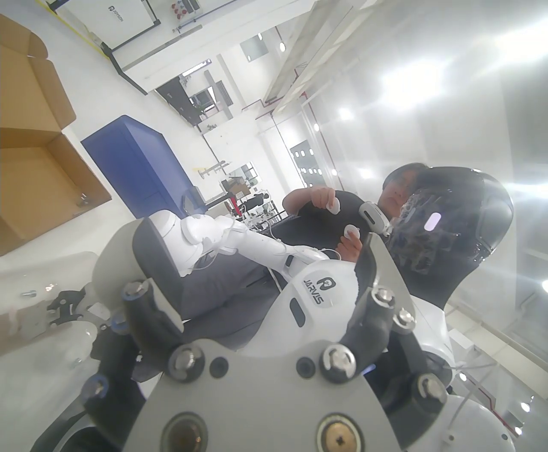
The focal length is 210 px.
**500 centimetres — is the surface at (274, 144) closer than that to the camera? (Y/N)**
N

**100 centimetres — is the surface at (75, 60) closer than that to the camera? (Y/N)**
N

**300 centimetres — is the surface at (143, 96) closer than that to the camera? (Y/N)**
N

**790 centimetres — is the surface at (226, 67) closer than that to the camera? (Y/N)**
Y

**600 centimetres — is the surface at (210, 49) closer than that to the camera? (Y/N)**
Y

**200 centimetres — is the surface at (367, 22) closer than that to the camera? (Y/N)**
N

